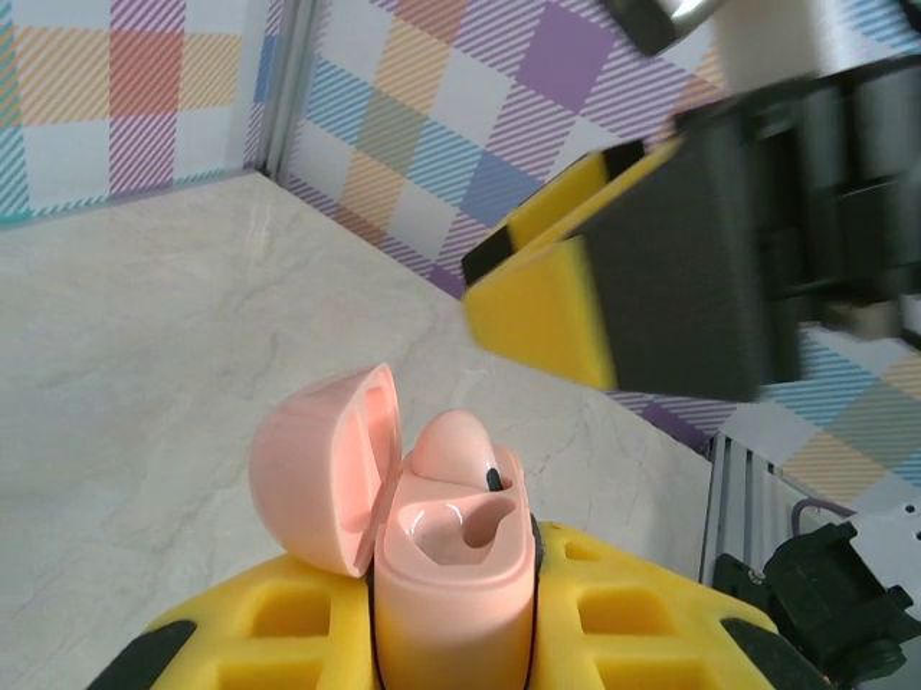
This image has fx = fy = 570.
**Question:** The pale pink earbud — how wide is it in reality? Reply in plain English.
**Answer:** Maybe 1.2 cm.

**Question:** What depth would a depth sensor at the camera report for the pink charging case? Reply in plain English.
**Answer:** Estimated at 6.5 cm.

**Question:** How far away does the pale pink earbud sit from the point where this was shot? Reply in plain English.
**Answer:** Estimated at 8.5 cm.

